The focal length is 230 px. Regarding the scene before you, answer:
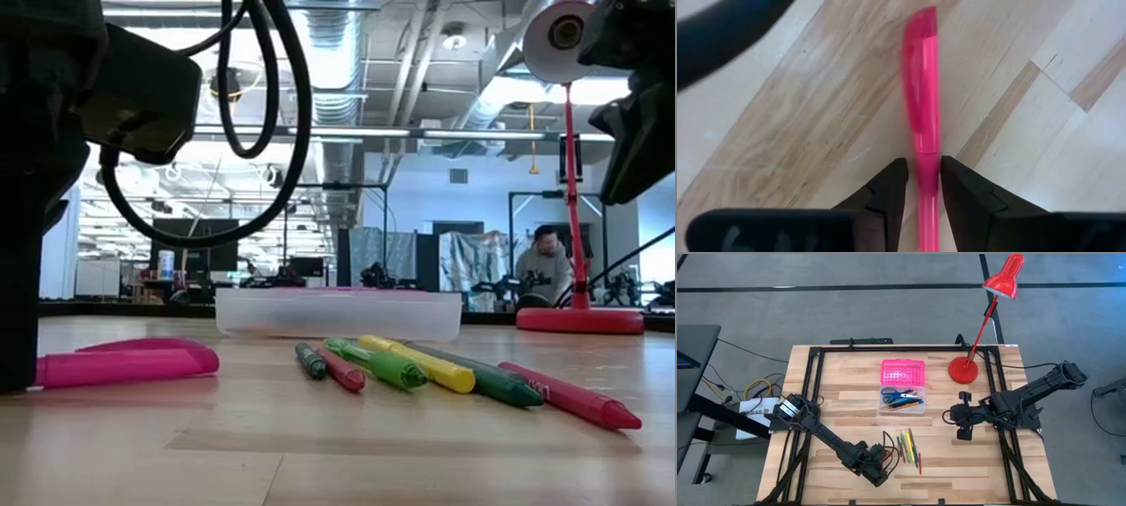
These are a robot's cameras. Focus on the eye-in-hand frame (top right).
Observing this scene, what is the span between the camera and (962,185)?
0.251 feet

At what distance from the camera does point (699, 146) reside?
84 millimetres

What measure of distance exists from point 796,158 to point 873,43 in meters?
0.05

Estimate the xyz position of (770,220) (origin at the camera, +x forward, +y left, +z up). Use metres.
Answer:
(0.034, 0.020, -0.014)

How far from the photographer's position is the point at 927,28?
85 millimetres

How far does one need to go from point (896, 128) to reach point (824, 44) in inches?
1.63

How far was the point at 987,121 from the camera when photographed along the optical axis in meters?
0.09

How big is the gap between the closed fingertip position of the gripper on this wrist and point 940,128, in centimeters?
2.7

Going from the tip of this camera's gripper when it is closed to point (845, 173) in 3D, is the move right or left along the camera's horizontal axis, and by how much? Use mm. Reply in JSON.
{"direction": "left", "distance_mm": 33}

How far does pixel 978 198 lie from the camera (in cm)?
6.6

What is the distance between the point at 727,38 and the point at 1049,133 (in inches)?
5.16

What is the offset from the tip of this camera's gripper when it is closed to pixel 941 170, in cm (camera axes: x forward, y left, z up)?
(-1.1, -0.7, 0.0)

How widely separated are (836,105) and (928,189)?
50mm

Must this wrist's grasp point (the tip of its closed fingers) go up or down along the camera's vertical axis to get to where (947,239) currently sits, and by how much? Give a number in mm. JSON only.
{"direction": "down", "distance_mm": 32}

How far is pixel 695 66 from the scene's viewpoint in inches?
3.18

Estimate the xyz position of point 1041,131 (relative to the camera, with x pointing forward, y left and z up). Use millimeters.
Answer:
(96, -59, -1)

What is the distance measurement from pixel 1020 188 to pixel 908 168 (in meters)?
0.05

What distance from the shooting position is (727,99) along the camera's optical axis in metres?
0.08

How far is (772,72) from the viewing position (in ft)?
0.27

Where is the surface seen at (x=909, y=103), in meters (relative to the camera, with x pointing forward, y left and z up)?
(0.089, -0.003, 0.010)

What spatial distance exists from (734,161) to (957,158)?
0.09 m

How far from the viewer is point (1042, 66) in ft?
0.30
